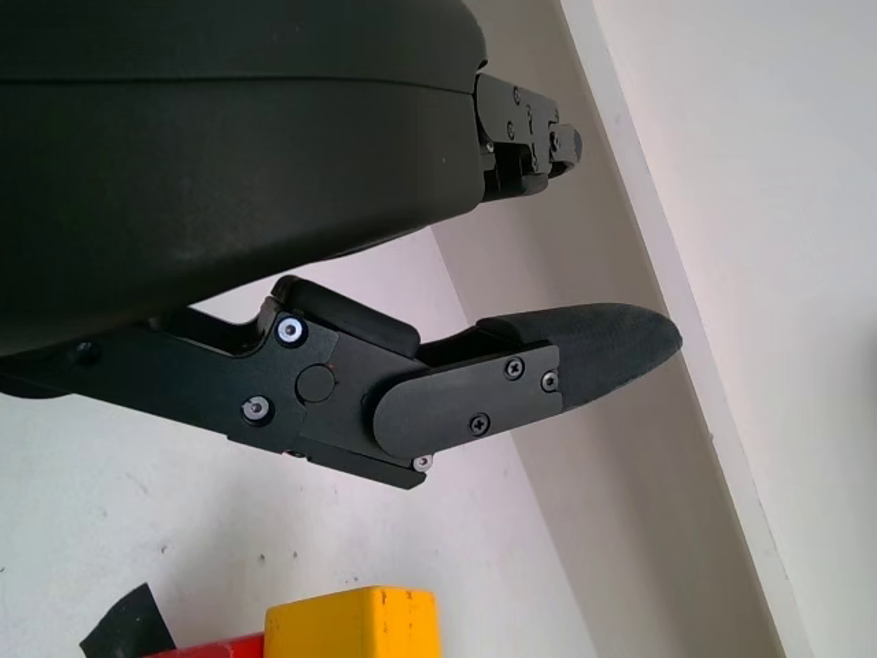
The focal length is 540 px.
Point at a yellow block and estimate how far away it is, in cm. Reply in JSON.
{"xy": [370, 623], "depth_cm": 16.0}
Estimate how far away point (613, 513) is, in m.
0.60
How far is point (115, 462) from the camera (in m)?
0.20
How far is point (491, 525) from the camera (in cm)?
49.4
